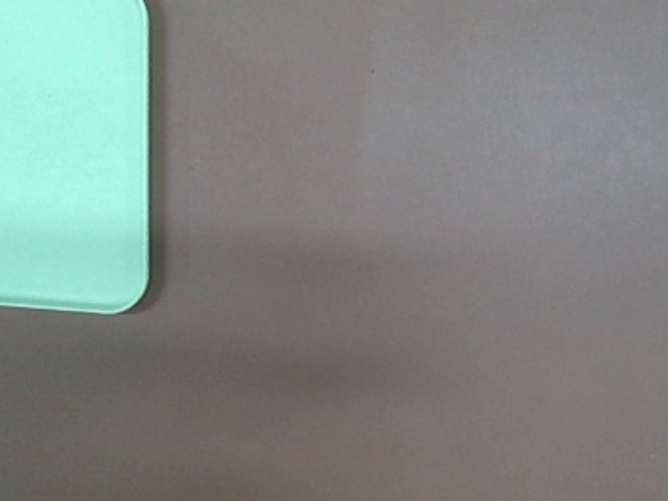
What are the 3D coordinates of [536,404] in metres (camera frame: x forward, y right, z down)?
(0.555, 0.168, 0.128)

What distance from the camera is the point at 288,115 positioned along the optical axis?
56.8cm

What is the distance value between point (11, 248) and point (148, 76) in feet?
0.607

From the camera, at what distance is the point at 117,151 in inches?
23.21

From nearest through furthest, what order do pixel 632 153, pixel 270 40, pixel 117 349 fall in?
pixel 632 153
pixel 270 40
pixel 117 349

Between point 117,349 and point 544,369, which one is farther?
point 117,349

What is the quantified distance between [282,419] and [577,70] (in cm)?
36.9

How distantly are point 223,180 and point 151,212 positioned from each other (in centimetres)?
6.6

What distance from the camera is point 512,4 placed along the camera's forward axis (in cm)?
53.1

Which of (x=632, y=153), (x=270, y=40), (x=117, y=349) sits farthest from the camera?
(x=117, y=349)

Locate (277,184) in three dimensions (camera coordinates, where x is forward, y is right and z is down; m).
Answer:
(0.574, -0.044, -0.052)

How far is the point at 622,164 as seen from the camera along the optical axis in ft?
1.729

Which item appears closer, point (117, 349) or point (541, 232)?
point (541, 232)

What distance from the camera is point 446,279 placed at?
1.832 feet

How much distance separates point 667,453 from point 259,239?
38.3 centimetres

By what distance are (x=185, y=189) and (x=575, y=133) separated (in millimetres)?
314

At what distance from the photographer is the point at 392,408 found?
0.576 meters

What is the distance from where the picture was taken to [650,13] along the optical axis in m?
0.514

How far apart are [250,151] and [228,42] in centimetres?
8.5

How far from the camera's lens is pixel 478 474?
56.9cm

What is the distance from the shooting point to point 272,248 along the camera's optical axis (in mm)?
580

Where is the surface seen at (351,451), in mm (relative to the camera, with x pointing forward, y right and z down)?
(585, 15, 172)
